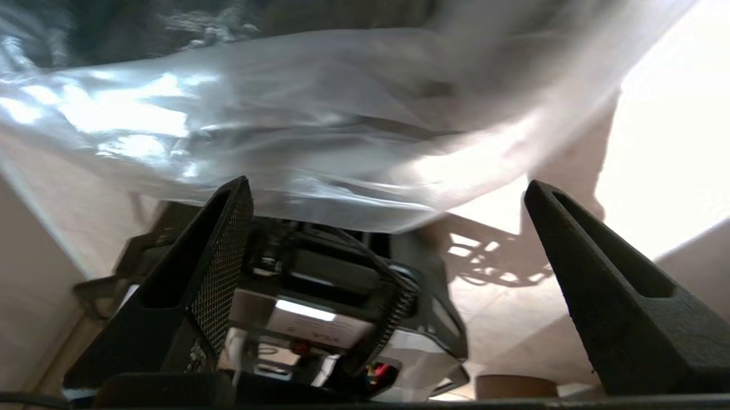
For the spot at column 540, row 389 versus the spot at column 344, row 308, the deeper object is the spot at column 540, row 389.
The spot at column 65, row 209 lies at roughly 0.724 metres from the camera.
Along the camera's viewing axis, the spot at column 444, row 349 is 0.412 metres out.
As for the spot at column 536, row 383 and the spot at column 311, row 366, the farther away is the spot at column 536, row 383.
